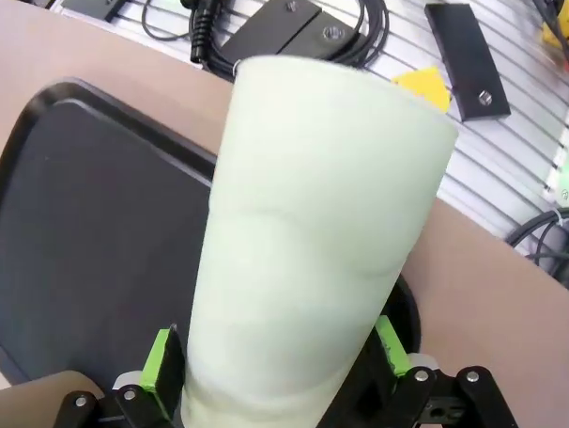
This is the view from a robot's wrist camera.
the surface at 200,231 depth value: 19 cm.
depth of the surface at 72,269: 20 cm.
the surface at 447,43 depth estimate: 31 cm.
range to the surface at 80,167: 21 cm.
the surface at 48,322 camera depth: 20 cm.
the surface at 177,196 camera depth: 19 cm.
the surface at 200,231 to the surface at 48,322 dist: 15 cm.
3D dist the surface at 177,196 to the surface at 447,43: 32 cm.
